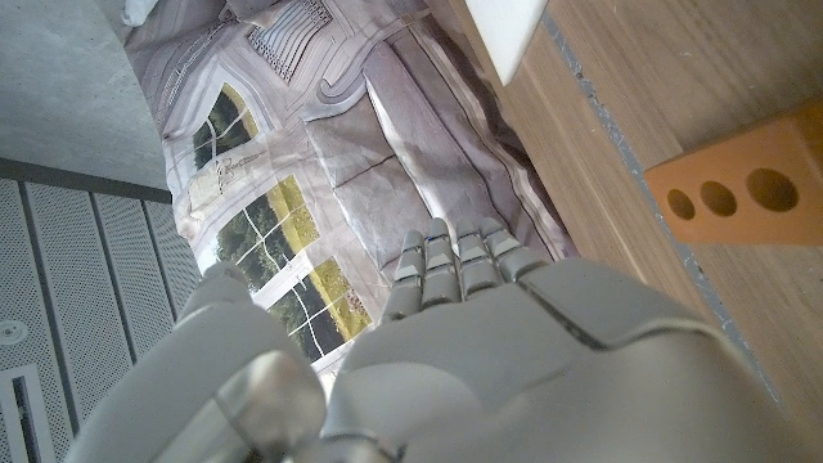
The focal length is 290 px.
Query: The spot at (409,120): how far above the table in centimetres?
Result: 17.2
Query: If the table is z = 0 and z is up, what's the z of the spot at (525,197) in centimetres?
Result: 2.9
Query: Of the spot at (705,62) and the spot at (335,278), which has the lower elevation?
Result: spot at (705,62)
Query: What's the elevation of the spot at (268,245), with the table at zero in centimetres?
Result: 54.6
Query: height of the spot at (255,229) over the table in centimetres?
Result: 56.1
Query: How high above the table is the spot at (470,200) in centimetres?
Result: 13.0
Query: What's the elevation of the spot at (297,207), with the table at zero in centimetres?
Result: 45.2
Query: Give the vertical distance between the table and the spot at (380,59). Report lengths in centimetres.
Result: 17.3
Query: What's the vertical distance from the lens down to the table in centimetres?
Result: 17.7
